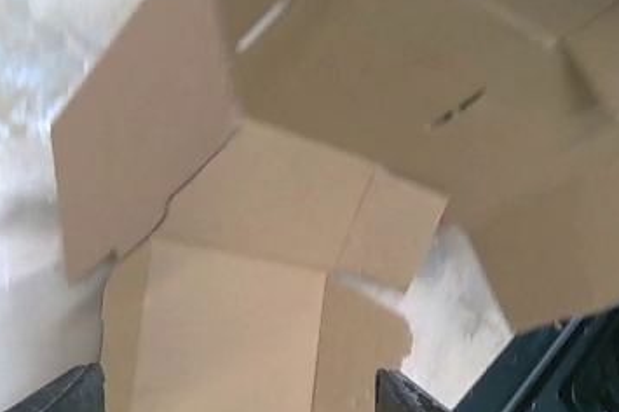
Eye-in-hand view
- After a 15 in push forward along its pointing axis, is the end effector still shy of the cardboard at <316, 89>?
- no
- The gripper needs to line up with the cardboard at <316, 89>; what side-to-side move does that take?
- 1.0 in right
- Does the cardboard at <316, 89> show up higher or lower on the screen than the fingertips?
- higher
